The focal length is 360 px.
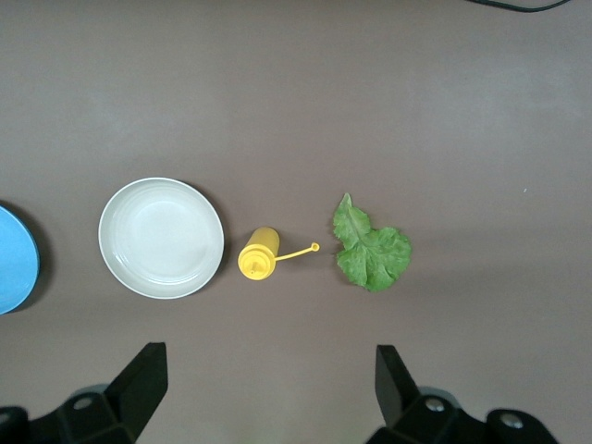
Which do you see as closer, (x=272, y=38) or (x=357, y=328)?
(x=272, y=38)

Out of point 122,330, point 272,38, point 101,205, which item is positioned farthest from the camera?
point 122,330

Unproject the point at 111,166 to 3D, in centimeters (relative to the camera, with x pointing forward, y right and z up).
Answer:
(57.0, -29.9, 9.2)

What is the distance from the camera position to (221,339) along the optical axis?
2.047 ft

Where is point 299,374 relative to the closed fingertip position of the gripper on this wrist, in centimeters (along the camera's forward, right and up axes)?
(47.4, 1.2, -21.0)

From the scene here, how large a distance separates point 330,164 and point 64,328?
1.763ft

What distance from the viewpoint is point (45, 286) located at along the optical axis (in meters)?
0.60

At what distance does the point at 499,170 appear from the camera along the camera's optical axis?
582 mm

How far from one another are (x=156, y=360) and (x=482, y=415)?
717mm

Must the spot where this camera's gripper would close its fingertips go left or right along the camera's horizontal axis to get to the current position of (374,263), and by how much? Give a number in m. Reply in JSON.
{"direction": "right", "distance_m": 0.135}

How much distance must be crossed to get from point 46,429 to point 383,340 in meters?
0.59

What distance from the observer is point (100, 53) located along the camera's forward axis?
1.771 ft

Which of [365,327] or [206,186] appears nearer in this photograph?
[206,186]

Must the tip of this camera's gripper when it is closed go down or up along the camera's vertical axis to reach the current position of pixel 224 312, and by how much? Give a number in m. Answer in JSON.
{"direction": "down", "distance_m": 0.093}

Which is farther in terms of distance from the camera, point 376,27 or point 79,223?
point 79,223

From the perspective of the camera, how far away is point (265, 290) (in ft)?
2.00

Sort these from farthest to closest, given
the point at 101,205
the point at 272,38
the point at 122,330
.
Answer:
the point at 122,330, the point at 101,205, the point at 272,38

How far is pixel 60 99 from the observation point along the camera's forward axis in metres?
0.55

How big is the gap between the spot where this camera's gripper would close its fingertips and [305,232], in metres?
0.43

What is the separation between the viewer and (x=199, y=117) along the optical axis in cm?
55.9

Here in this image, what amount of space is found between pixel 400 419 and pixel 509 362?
0.68 meters

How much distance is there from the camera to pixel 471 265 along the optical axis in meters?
0.61

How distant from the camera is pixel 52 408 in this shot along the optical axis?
2.101ft

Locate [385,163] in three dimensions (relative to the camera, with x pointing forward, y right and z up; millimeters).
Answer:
(577, 140, 97)

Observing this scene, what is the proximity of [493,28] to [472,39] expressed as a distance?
0.117 feet

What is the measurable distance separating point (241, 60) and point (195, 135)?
0.444ft

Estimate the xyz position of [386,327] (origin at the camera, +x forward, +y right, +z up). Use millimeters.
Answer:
(626, 154, -183)
